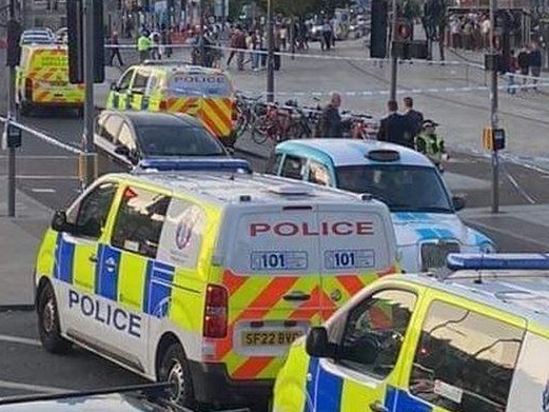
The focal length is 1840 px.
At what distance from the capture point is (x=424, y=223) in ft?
63.0

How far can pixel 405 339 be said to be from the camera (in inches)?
377

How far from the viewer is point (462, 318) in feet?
30.0

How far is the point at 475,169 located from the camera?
1391 inches

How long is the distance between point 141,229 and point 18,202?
1405cm

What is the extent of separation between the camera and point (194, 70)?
122ft

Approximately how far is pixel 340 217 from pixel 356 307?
10.5 feet

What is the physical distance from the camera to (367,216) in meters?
13.5

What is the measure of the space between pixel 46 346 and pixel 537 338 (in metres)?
8.78

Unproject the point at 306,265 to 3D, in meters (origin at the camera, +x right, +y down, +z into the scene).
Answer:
(0.23, 0.43, 13.30)

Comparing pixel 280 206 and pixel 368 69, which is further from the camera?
pixel 368 69

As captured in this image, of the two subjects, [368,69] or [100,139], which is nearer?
[100,139]

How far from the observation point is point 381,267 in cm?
1351

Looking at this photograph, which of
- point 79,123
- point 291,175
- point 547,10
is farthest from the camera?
point 547,10

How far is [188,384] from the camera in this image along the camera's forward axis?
13430mm

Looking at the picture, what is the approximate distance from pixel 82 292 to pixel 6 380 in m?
0.98

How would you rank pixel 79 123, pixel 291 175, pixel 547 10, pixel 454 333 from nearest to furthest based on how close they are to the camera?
pixel 454 333 < pixel 291 175 < pixel 79 123 < pixel 547 10

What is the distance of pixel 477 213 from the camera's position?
93.4 feet

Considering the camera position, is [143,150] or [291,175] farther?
[143,150]

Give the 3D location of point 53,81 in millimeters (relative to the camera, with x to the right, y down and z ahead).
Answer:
(-5477, -3079, 45381)

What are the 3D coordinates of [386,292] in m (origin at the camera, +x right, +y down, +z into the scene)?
(0.60, 0.47, 9.96)

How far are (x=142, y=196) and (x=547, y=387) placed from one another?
275 inches

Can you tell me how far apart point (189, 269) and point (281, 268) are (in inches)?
28.8
